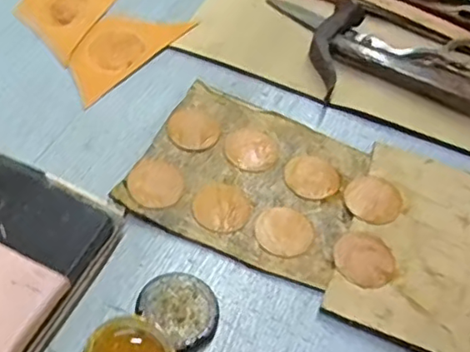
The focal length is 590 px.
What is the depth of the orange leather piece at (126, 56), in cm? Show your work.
Endpoints: (83, 105), (192, 23)
True size ≈ 13.5 cm
Size in the image = √((192 − 83)² + (105 − 23)²) = 136 px
Distance = focal length × true size / size in the image = 590 × 13.5 / 136 = 58.6 cm
